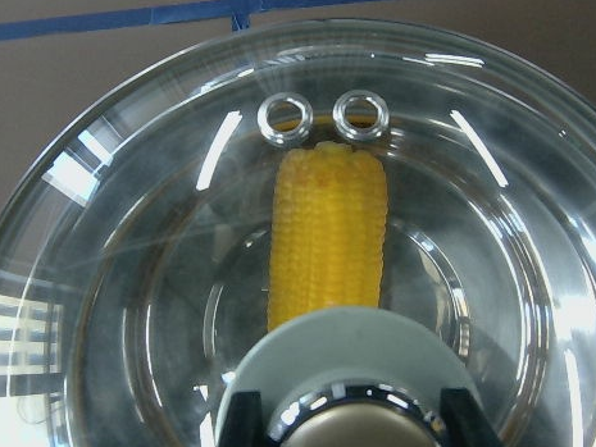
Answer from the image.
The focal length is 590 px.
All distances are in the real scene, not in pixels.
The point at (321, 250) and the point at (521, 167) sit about 8.5 cm from each other.
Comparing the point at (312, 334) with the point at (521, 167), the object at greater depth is the point at (521, 167).
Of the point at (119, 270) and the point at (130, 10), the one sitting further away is the point at (130, 10).
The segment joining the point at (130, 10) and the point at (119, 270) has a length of 16.9 cm.
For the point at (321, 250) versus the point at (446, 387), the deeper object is the point at (321, 250).
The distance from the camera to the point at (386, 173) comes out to 25.5 cm.
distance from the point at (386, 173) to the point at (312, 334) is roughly 11.4 cm
